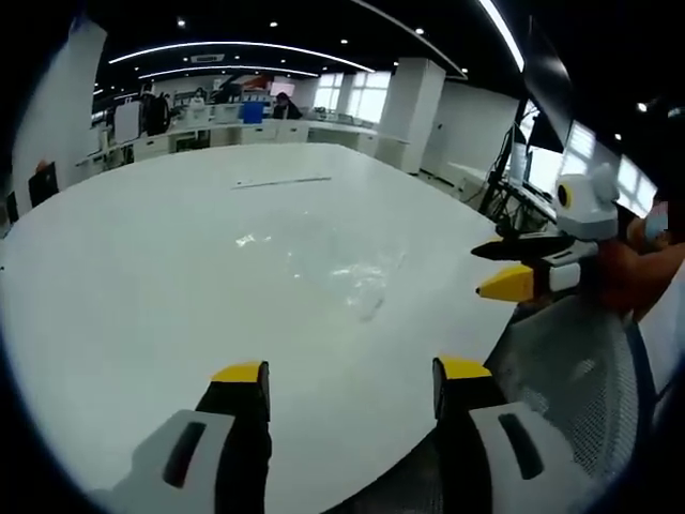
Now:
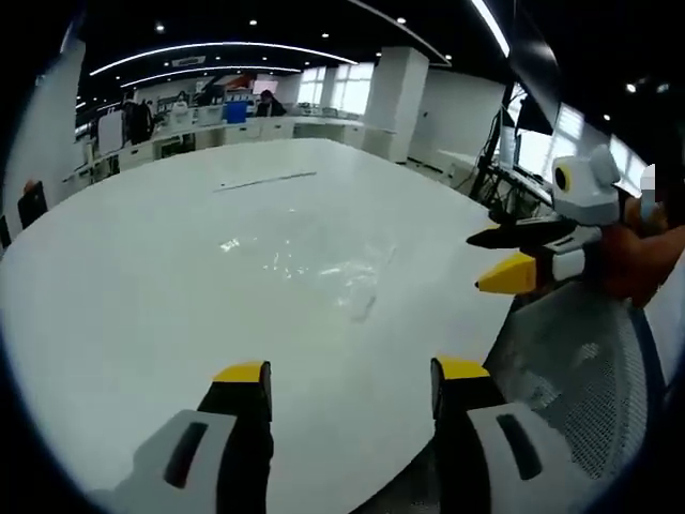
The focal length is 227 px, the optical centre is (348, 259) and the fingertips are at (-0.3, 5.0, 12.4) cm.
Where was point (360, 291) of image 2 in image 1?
[368, 293]
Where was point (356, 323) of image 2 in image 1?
[364, 324]
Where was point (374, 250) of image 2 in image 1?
[384, 256]
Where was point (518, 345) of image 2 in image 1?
[516, 356]
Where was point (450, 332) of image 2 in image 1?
[451, 335]
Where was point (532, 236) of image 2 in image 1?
[532, 249]
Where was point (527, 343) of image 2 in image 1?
[524, 352]
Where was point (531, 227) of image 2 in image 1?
[532, 241]
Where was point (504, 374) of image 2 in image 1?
[501, 380]
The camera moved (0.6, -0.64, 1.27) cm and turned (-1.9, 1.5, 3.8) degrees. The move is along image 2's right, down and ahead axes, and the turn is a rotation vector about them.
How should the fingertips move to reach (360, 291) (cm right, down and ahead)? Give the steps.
Match in image 1: (368, 293)
Lens distortion: small
With the camera's turn undone = (368, 293) rotated by (1.9, -1.5, -3.8) degrees = (364, 284)
Disparity in y = 284 − 291 = -7 px, too small to triangulate
Depth ≈ 28.3 cm
Right of the camera = (x − centre x) × depth ÷ focal length = (360 − 348) × 28.3 ÷ 227 = 1.5 cm
Down from the camera = (y − centre y) × depth ÷ focal length = (291 − 259) × 28.3 ÷ 227 = 4.0 cm
Offset = (right, down, depth) − fingertips = (1.5, 4.0, 28.3) − (-0.3, 5.0, 12.4) = (1.8, -1.0, 15.9) cm
Would closing now pinch that exact spot? no
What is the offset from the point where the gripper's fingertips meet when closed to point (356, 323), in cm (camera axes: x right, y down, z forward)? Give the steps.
Match in image 1: (364, 324)
Lens distortion: small
With the camera's turn undone = (364, 324) rotated by (1.9, -1.5, -3.8) degrees = (362, 315)
Disparity in y = 315 − 323 = -8 px, too small to triangulate
Depth ≈ 24.2 cm
Right of the camera ≈ 0.9 cm
Down from the camera ≈ 7.1 cm
Offset = (right, down, depth) − fingertips = (0.9, 7.1, 24.2) − (-0.3, 5.0, 12.4) = (1.2, 2.1, 11.8) cm
Would closing now pinch that exact spot? no
